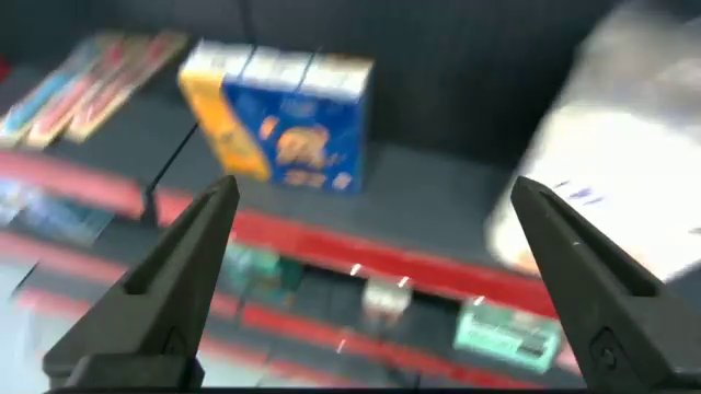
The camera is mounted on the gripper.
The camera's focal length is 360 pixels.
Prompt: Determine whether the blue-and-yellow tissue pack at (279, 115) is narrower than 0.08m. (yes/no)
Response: No

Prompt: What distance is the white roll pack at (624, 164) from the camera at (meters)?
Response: 0.221m

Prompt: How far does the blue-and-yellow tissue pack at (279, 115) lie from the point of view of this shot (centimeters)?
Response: 32.0cm

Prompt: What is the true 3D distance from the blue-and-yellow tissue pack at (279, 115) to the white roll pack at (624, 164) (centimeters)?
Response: 25.9cm

